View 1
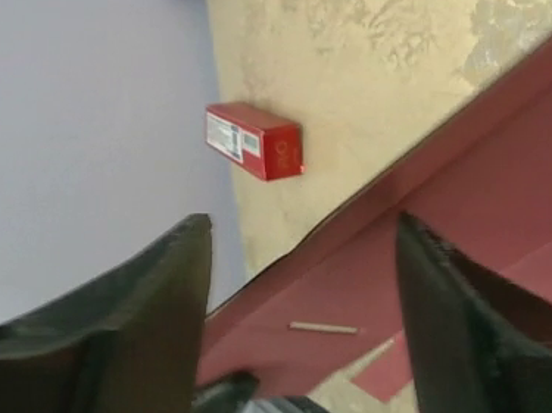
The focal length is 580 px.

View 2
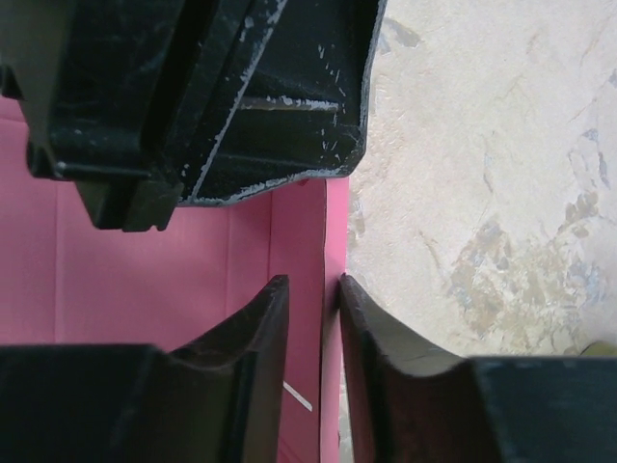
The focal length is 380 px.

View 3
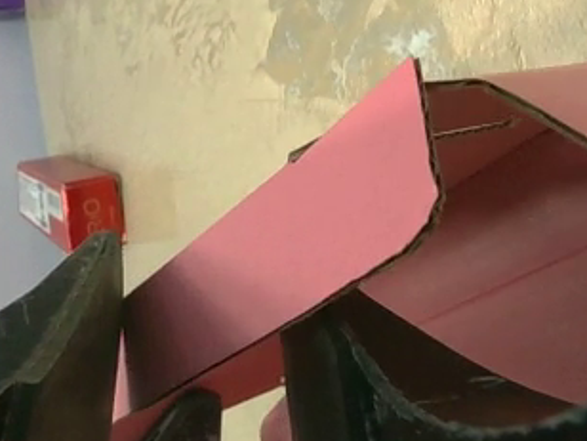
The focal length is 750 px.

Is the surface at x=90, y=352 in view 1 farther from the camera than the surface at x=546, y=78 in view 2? No.
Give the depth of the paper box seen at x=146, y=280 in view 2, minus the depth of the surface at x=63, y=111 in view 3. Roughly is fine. -445 millimeters.
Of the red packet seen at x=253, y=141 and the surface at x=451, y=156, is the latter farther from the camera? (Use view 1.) No.
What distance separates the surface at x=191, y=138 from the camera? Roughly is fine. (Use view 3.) 374 millimeters.
